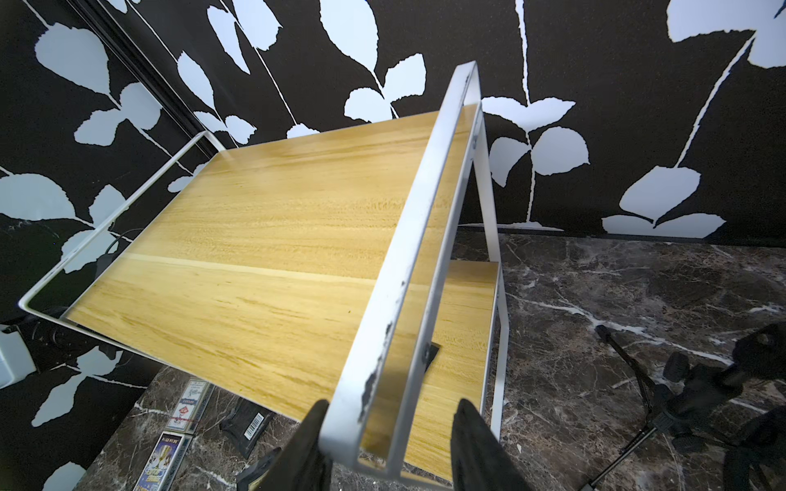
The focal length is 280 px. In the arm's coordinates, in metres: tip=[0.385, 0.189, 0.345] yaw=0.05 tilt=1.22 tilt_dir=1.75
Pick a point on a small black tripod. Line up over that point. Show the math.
Small black tripod: at (678, 413)
Going straight down, the gripper lands at: (391, 409)
Offset right in the image ≈ 0.191 m
Offset up in the image ≈ 0.043 m
Image right, in the arm's axes = (cos(yaw), sin(yaw)) = (cos(0.05), sin(0.05)) = (0.999, 0.050)
Image up, in the arm's axes = (-sin(yaw), cos(yaw)) = (-0.050, 0.999)
Move = offset right × image right + offset up × image up = 0.191 × (0.999, 0.050) + 0.043 × (-0.050, 0.999) = (0.189, 0.053) m
Goal = tip + move = (0.385, 0.189) + (0.189, 0.053) = (0.574, 0.242) m
Length of the move = √(0.189² + 0.053²) = 0.196 m
Lined up before the move (within 0.02 m)? 0.196 ≥ 0.02, so no
